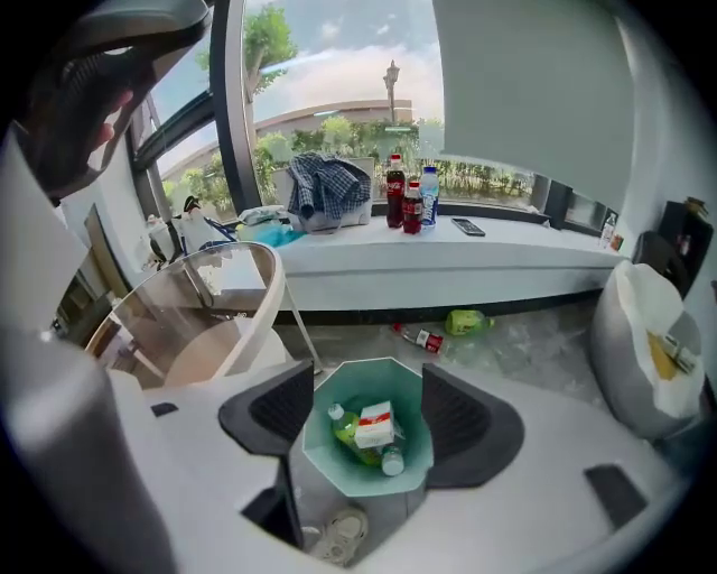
Report the depth value at the checked shirt. Answer "n/a" if you can't see it.
Approximately 18.6 inches.
Where in the image can you see a phone? Answer "n/a" if you can't see it.
<469, 228>
